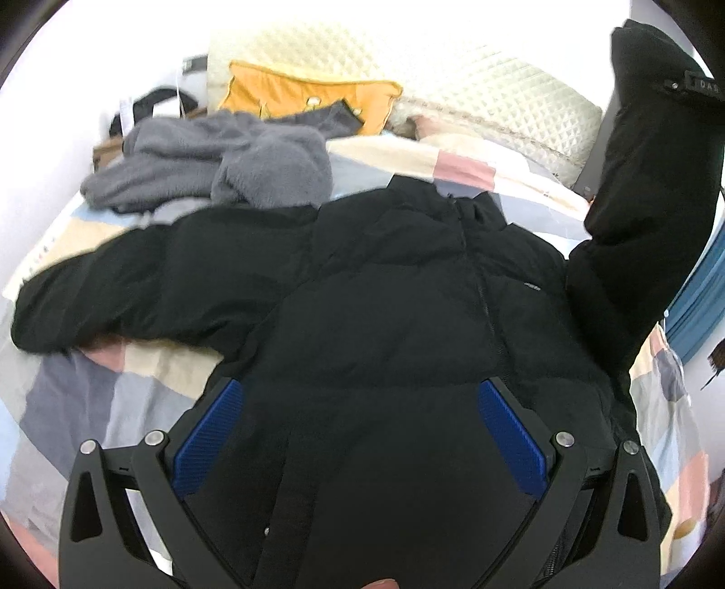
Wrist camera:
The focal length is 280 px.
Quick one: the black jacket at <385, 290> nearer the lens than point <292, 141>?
Yep
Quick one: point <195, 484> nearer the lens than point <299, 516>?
Yep
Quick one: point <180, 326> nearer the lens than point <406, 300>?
Yep
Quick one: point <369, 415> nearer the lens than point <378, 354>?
Yep
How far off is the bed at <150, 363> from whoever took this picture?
Approx. 0.219 metres
